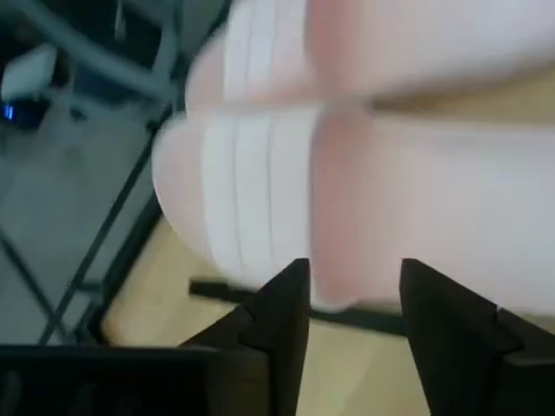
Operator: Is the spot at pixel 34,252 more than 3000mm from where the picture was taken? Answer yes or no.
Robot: No
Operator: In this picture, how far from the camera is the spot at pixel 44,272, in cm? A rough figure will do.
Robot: About 209cm
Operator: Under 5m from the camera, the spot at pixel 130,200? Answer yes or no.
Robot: Yes
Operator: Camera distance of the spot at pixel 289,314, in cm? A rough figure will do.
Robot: About 8cm
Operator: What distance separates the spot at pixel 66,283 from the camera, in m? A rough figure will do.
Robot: About 1.97m
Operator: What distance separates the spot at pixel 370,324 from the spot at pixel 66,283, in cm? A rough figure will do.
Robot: About 201cm
